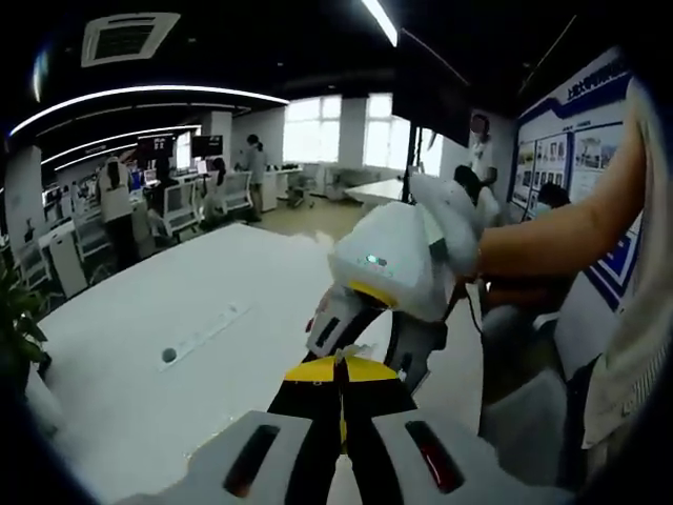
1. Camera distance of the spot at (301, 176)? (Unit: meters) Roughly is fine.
Approx. 4.68 m.
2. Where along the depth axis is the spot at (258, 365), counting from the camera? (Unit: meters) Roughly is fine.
Approx. 0.37 m.
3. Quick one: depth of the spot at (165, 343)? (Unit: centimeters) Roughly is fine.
Approx. 36 cm.
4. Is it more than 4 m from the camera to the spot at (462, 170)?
No.
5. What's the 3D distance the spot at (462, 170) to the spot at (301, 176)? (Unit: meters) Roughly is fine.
Approx. 3.77 m.
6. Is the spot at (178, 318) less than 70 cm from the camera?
Yes.
